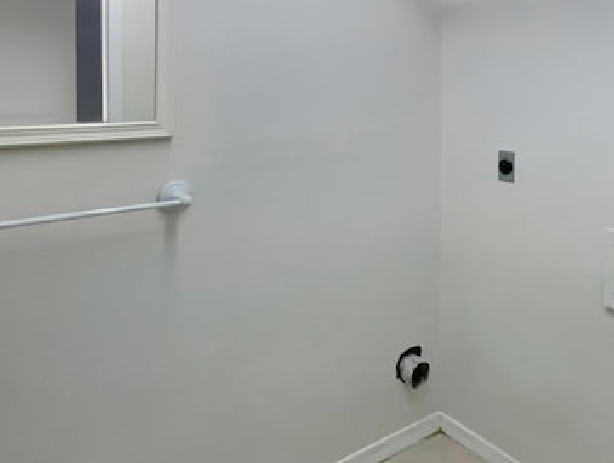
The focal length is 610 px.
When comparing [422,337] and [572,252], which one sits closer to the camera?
[572,252]

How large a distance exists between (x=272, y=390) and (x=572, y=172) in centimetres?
119

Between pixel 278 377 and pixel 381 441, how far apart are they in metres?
0.60

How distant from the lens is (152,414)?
176cm

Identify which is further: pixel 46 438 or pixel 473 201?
pixel 473 201

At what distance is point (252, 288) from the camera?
191cm

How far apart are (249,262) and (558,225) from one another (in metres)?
0.99

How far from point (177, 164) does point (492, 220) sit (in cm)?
110

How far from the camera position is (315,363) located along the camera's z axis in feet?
6.85

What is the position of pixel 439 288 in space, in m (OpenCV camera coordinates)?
(0.54, 0.23, 2.39)

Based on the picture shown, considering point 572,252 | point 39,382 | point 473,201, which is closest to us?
point 39,382

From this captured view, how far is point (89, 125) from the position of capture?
1563mm

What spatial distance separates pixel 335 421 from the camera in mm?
2175

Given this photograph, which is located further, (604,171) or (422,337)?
(422,337)

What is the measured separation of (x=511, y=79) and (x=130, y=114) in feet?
3.94

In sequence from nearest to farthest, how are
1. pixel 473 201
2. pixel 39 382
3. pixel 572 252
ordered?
pixel 39 382, pixel 572 252, pixel 473 201

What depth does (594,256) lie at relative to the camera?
1788 mm

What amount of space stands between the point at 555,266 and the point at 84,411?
1475 millimetres

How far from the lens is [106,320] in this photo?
5.44ft

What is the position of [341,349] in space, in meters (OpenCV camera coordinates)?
(0.12, 0.43, 2.15)

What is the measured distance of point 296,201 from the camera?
1961mm

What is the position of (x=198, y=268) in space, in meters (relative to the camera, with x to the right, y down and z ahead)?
(-0.31, 0.11, 1.79)

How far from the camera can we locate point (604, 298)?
1.77 metres
